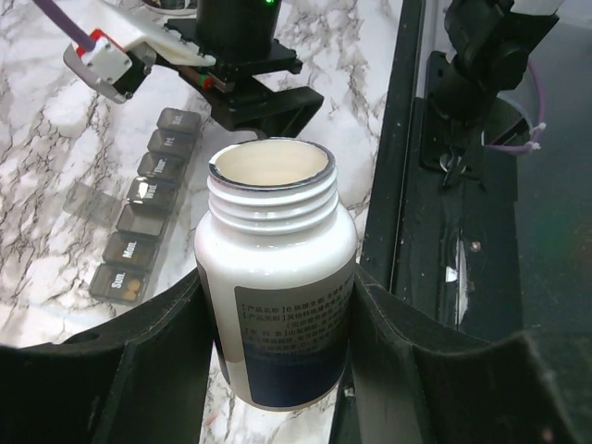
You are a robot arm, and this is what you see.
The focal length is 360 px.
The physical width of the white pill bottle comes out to 5 centimeters.
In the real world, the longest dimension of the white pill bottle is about 9 centimeters.
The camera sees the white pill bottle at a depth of 9 centimeters.
